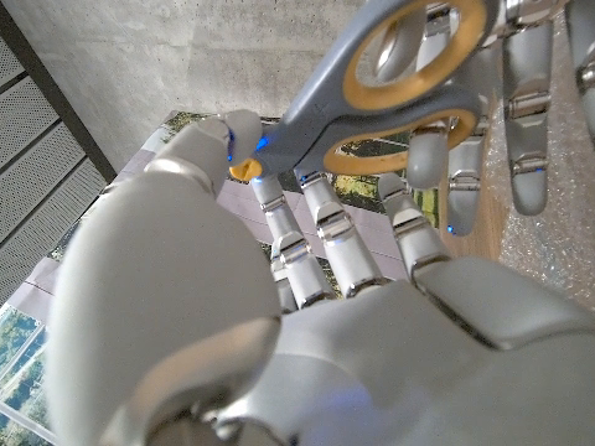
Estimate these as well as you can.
Tell me how far it is between the spot at pixel <479, 223> and the spot at pixel <14, 221>.
[1] 161.5 cm
[2] 314.2 cm
1
what is distance of the spot at pixel <51, 17> to the camera
[1] 93.2 cm
[2] 158.9 cm
1
When you look at this picture and think about how far things are from the camera, which would you say is nearer, the spot at pixel <479, 223> or the spot at pixel <14, 221>?
[1] the spot at pixel <479, 223>
[2] the spot at pixel <14, 221>
1
camera distance: the spot at pixel <22, 252> less than the spot at pixel <241, 68>?
[1] Yes
[2] No
2
Relative to the camera, is the spot at pixel <109, 58> nearer than the spot at pixel <378, 231>?
[1] Yes
[2] No
2
how far apart the spot at pixel <22, 252> and the spot at pixel <241, 68>
[1] 174.8 cm
[2] 121.5 cm
2
